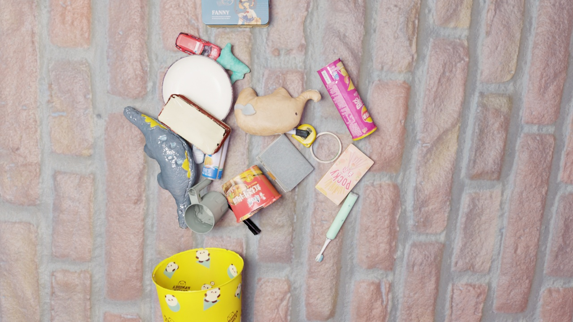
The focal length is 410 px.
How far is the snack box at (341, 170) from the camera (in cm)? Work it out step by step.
Endpoints: (362, 152), (325, 196)
Actual size ≈ 15.9 cm
Size in pixels = √((362 - 325)² + (196 - 152)²) = 57 px
Depth = focal length · actual size / size in pixels = 410 · 15.9 / 57 = 114.4 cm
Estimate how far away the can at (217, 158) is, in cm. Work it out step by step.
Endpoints: (229, 135), (219, 179)
Actual size ≈ 11.9 cm
Size in pixels = √((229 - 219)² + (179 - 135)²) = 45 px
Depth = focal length · actual size / size in pixels = 410 · 11.9 / 45 = 108.4 cm
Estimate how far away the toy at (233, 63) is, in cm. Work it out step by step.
Endpoints: (221, 50), (242, 78)
Actual size ≈ 9.3 cm
Size in pixels = √((242 - 221)² + (78 - 50)²) = 35 px
Depth = focal length · actual size / size in pixels = 410 · 9.3 / 35 = 108.9 cm
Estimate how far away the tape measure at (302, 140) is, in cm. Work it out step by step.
Endpoints: (297, 127), (314, 140)
Actual size ≈ 5.9 cm
Size in pixels = √((314 - 297)² + (140 - 127)²) = 21 px
Depth = focal length · actual size / size in pixels = 410 · 5.9 / 21 = 115.2 cm
